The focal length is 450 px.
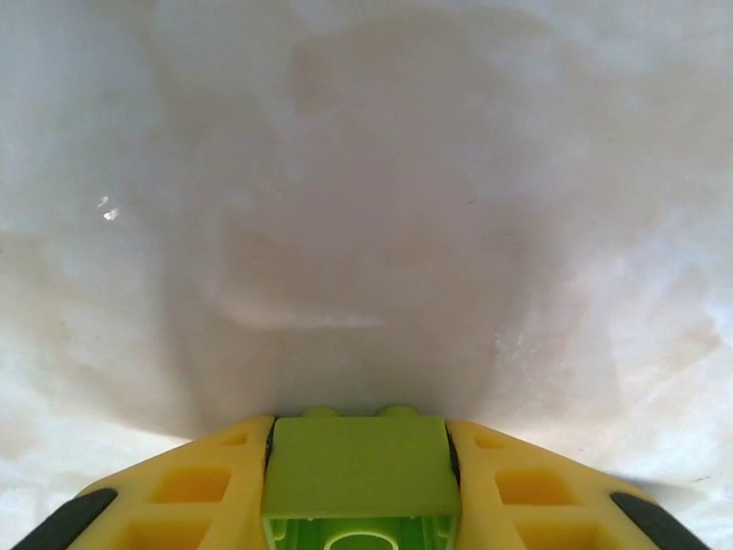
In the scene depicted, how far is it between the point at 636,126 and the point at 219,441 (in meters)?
0.083

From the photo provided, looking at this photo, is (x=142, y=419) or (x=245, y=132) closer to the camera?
(x=245, y=132)

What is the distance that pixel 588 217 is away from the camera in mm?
72

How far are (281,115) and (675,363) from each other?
0.089 m

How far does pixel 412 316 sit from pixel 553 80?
43 millimetres

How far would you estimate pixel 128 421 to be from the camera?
0.091 m

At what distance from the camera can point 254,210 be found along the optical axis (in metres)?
0.069

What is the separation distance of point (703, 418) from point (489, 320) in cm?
6.1

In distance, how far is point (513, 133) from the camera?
0.064 meters

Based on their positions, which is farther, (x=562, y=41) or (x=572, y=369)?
(x=572, y=369)

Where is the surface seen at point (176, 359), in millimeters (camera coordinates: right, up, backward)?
(-34, -15, -83)

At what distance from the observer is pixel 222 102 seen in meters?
0.060

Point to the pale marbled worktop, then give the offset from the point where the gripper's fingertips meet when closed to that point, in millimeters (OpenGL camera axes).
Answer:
[367,172], offset (0, 50, 27)

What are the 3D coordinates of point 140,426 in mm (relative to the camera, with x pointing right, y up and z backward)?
(-45, -30, -92)

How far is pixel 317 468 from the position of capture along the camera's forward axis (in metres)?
0.076

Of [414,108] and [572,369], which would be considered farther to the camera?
[572,369]

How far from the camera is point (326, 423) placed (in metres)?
0.083

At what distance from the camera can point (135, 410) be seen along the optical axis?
0.294ft
